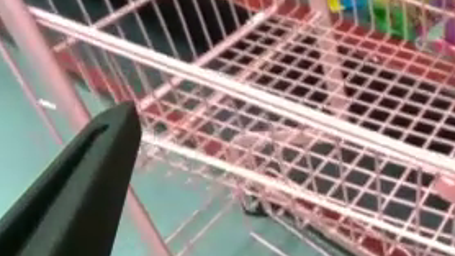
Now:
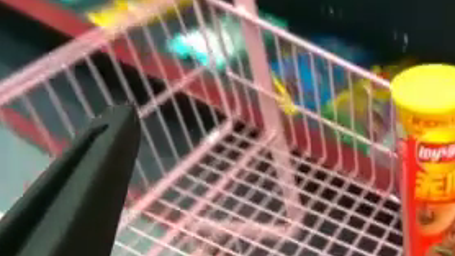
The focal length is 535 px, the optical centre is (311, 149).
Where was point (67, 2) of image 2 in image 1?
out of view
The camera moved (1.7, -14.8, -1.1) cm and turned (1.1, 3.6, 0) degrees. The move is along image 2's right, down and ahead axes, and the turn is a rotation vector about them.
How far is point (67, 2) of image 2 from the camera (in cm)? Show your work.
In image 1: out of view, so can't triangulate
Depth ≈ 111.5 cm
